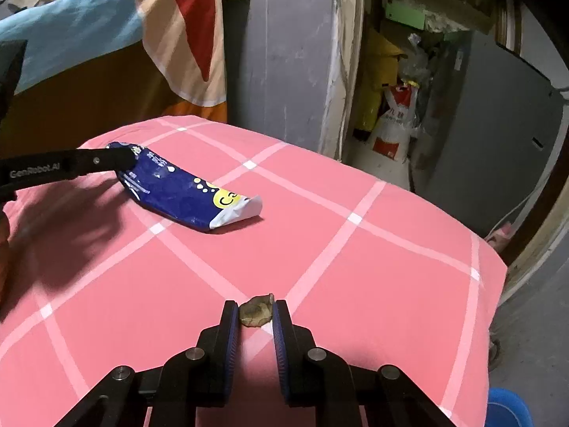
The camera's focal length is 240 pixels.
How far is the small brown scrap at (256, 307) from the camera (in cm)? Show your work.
Real span: about 1.6 cm
Endpoints: (255, 296), (258, 327)
Span in pixels = sqrt((258 - 255)^2 + (327 - 296)^2) = 31 px
Distance from the camera = focal length * real span / span in pixels = 240 * 1.6 / 31 = 12.4 cm
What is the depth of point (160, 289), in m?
0.14
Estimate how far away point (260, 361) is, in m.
0.11
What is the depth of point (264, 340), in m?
0.12
